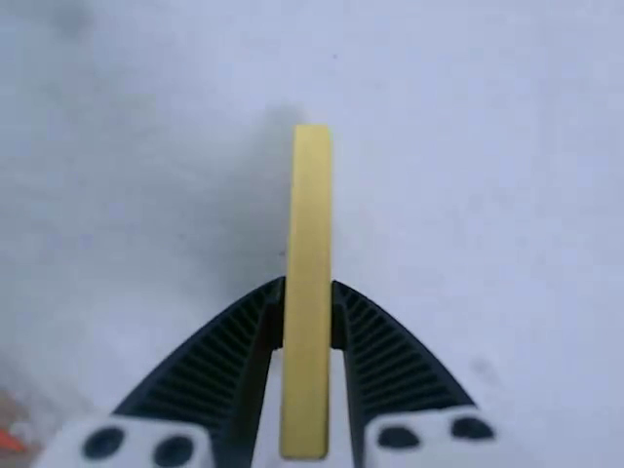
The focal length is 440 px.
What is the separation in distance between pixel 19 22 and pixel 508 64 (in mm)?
116

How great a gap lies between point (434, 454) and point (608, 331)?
101 millimetres

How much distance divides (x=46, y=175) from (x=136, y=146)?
3.0cm

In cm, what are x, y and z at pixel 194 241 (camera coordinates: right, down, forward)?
(-3.9, 0.2, 13.4)

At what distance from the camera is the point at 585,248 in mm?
125

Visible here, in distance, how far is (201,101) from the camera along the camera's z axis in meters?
0.111

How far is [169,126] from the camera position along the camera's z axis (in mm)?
115

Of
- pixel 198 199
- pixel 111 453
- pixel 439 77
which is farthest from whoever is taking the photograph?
pixel 198 199

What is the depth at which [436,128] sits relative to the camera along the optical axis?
111 mm

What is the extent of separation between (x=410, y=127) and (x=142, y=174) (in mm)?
75

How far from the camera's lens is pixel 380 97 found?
10.8 centimetres

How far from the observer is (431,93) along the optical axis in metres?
0.106

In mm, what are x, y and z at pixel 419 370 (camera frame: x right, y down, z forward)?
(20, 29, 92)

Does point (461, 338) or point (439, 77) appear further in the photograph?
point (461, 338)

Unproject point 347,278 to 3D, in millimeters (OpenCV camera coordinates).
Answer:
(8, 14, 137)

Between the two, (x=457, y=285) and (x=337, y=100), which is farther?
(x=457, y=285)

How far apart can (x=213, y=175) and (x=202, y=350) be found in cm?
4.9

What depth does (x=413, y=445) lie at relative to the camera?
7.4 centimetres

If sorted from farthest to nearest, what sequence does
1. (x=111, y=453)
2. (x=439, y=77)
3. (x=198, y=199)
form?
(x=198, y=199) → (x=439, y=77) → (x=111, y=453)

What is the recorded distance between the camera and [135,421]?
78 millimetres

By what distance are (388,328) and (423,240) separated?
1.34 inches

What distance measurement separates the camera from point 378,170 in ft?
0.386
